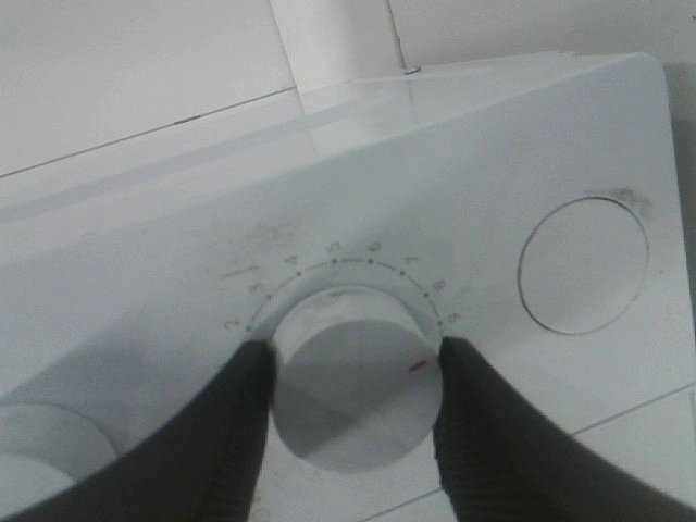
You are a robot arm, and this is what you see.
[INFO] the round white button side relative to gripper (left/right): right
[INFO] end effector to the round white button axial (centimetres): 2
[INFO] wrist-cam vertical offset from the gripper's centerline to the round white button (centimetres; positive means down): -2
